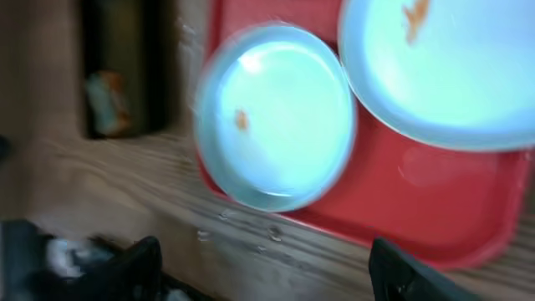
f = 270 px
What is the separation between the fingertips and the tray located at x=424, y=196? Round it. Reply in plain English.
Distance from the fingertips to the tray located at x=424, y=196: 18 cm.
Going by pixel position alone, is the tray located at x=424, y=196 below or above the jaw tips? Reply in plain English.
The tray located at x=424, y=196 appears above the jaw tips in the image.
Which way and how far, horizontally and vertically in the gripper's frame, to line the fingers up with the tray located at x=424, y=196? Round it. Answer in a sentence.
Move 13 cm to the right and 5 cm down.
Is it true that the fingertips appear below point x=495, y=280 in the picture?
No.
